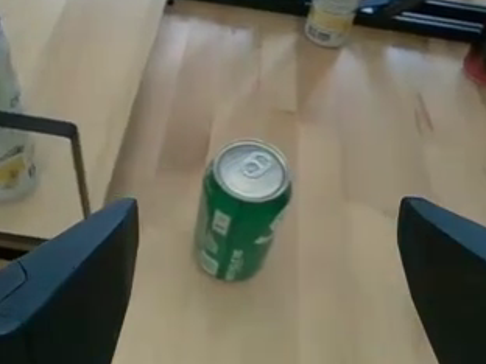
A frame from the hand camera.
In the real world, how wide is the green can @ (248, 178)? roughly 5.6 cm
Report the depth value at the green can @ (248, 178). About 35.0 cm from the camera.
